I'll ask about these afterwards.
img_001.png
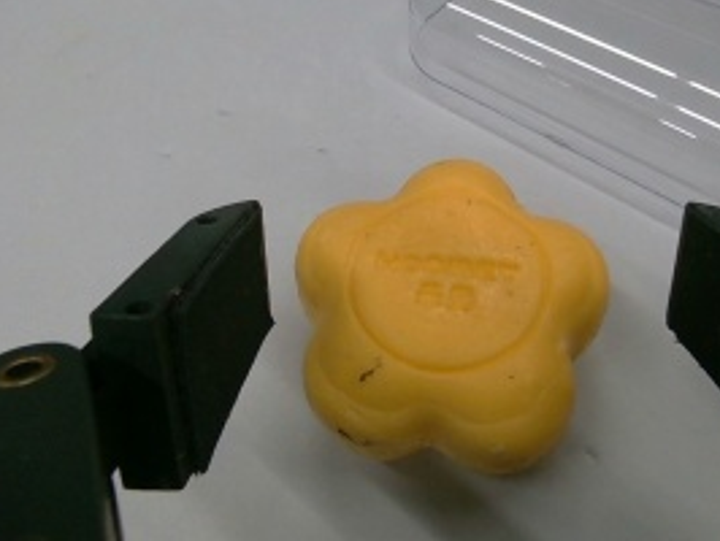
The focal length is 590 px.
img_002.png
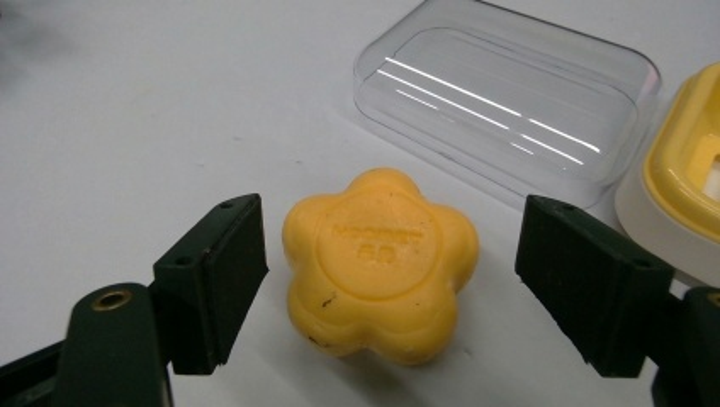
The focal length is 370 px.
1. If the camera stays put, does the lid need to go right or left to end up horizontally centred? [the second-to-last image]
left
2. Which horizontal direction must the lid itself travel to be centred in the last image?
left
